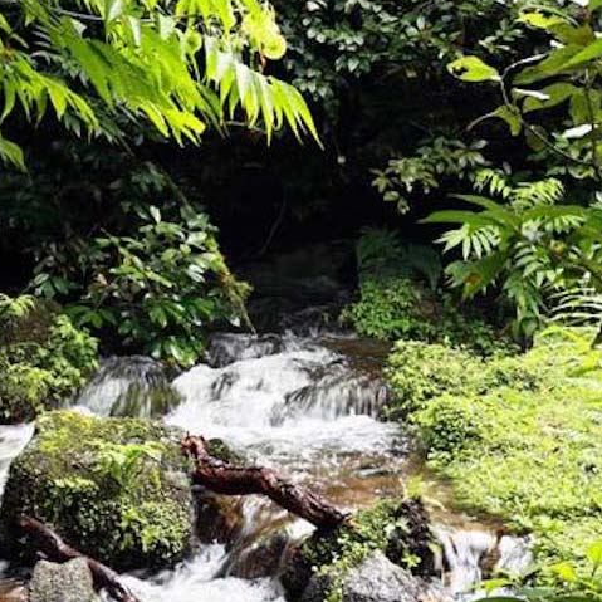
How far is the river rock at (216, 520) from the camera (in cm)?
480.1
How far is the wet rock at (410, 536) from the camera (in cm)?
410.9
